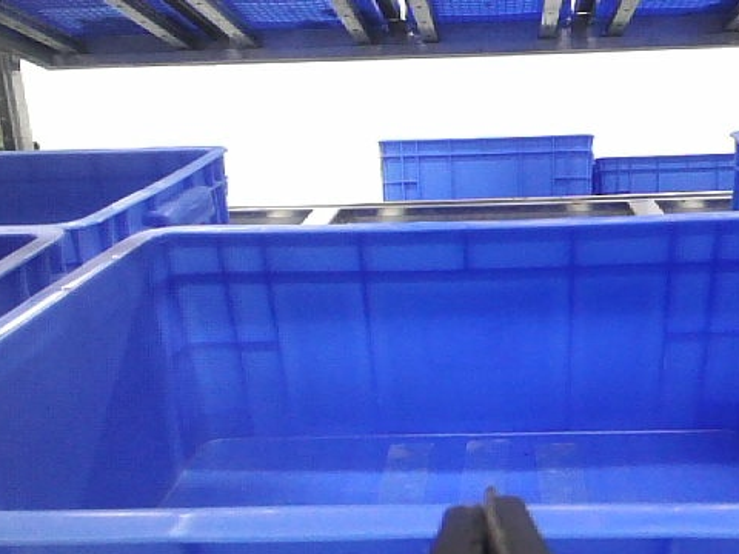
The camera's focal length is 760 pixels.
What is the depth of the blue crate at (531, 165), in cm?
154.5
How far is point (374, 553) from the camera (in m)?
0.22
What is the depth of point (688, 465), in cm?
51.5
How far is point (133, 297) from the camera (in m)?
0.47
